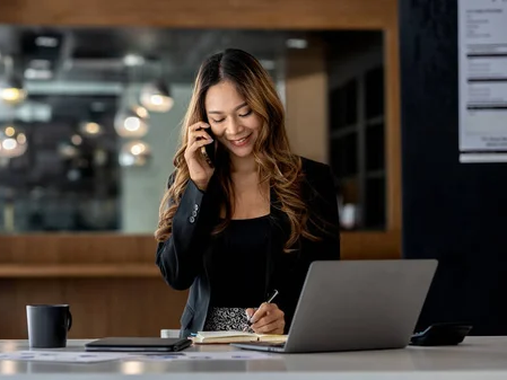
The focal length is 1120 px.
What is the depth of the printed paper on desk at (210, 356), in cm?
209.4
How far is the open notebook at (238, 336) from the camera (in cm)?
243.9
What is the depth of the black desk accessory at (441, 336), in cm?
239.3
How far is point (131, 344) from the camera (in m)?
2.19
